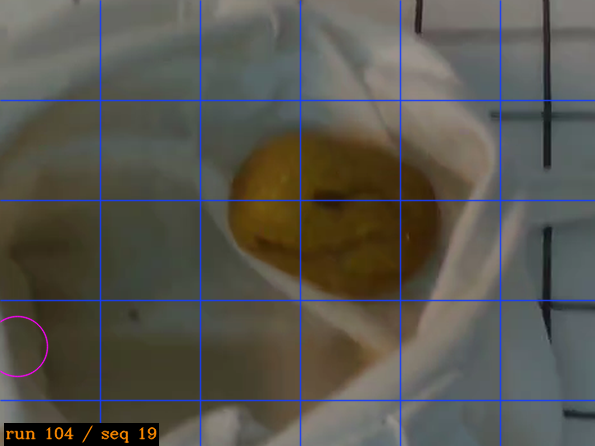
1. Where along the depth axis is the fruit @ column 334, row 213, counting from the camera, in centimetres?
It's 38 centimeters away.
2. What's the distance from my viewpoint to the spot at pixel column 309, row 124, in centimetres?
About 42 centimeters from the camera.
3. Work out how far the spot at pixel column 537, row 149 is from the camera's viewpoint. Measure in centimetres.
Approximately 46 centimeters.
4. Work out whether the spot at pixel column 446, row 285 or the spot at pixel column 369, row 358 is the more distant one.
My answer is the spot at pixel column 369, row 358.
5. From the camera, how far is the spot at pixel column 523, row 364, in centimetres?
Close to 38 centimeters.
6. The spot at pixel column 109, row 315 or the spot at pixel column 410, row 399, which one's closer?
the spot at pixel column 410, row 399
